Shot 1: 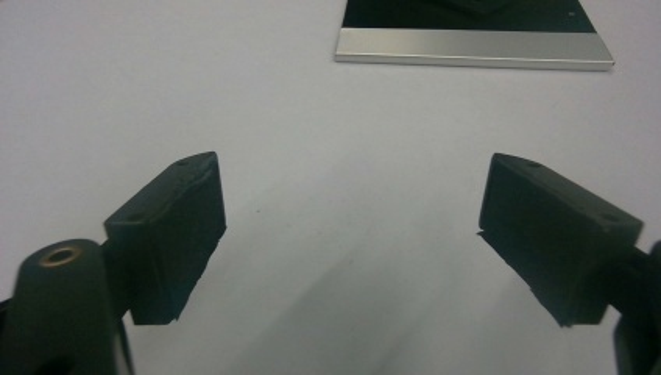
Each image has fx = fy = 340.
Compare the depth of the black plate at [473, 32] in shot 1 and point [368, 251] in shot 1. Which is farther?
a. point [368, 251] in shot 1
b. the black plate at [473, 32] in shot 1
b
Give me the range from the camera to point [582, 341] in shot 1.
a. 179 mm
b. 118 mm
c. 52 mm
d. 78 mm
b
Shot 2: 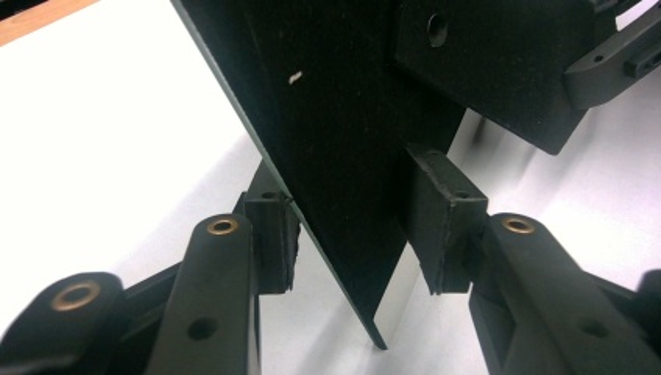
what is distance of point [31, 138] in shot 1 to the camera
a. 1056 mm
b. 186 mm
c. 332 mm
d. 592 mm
b
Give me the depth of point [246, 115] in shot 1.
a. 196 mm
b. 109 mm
a
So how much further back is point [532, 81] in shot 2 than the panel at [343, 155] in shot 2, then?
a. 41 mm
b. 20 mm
a
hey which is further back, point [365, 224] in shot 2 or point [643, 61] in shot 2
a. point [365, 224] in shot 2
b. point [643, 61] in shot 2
b
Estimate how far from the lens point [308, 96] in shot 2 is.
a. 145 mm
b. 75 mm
b
